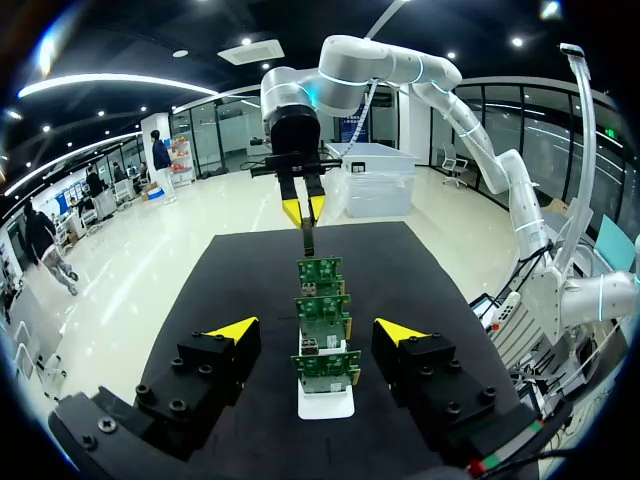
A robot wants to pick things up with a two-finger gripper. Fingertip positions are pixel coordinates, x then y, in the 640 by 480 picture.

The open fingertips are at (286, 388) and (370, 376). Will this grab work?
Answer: No

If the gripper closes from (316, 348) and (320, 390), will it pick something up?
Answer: Yes

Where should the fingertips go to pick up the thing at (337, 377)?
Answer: [[288, 369], [364, 364]]

